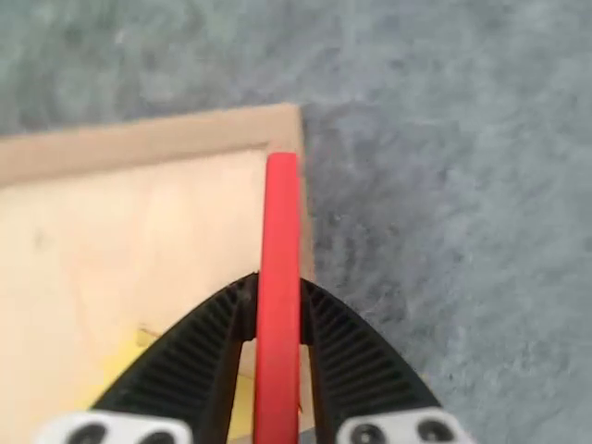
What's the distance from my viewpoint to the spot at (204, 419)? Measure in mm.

76mm

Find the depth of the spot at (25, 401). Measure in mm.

129mm

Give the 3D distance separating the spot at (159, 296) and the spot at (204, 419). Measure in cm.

6.6cm

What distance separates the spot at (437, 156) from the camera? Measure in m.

0.164m

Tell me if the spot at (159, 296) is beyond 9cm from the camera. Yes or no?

yes

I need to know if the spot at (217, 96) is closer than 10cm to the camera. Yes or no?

no

